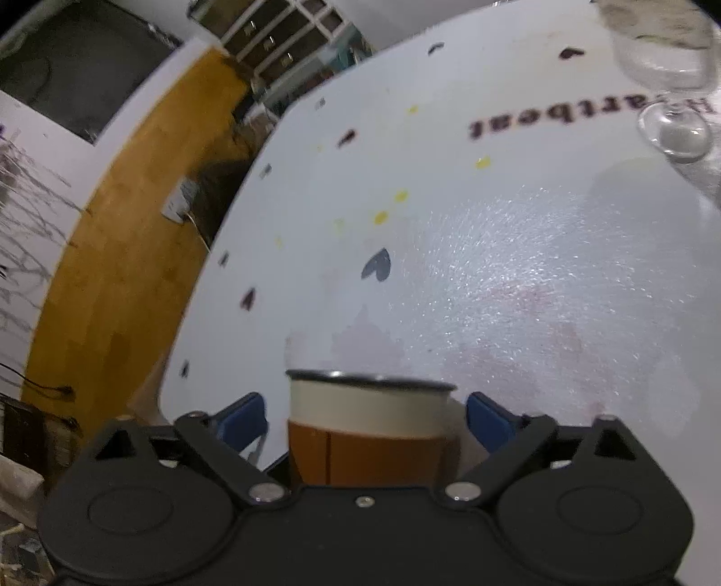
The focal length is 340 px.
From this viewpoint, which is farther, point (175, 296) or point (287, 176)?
point (175, 296)

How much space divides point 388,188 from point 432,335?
0.513 ft

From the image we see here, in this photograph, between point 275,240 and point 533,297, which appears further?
point 275,240

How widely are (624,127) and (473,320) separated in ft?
0.596

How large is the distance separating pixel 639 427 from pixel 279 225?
1.366 ft

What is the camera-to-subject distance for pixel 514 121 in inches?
8.77

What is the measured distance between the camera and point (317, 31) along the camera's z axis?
758 millimetres

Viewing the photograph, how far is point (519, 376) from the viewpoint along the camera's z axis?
0.522 ft

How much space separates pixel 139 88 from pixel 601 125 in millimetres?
1442

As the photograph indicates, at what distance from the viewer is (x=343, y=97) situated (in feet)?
1.557

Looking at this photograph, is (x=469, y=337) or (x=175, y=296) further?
(x=175, y=296)

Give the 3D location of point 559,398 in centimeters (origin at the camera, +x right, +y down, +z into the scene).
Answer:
(9.3, 4.2, 14.1)

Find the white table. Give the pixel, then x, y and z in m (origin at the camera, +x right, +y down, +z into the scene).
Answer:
(517, 280), at (0.086, -0.019, 0.180)

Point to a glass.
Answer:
[666,76]

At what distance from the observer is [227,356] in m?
0.367

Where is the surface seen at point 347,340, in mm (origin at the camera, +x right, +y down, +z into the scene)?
(-15, 21, 249)

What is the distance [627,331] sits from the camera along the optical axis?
0.420ft

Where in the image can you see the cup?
(367,432)

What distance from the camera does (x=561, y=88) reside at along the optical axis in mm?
201

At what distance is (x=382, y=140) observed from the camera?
1.092ft
